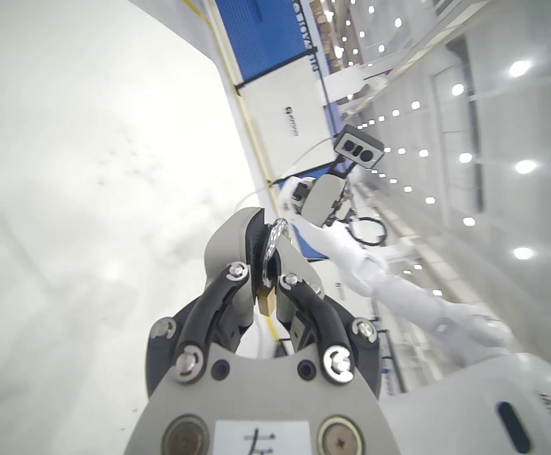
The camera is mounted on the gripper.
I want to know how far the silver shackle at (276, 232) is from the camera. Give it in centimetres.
11.4 cm.
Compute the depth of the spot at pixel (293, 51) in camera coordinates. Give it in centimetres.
232.9 cm.
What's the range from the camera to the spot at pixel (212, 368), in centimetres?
6.0 cm.
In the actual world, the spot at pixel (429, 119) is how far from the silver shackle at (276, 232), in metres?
8.545 m.
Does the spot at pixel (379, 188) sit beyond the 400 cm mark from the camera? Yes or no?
Yes.
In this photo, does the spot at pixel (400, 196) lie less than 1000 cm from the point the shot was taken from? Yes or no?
Yes.
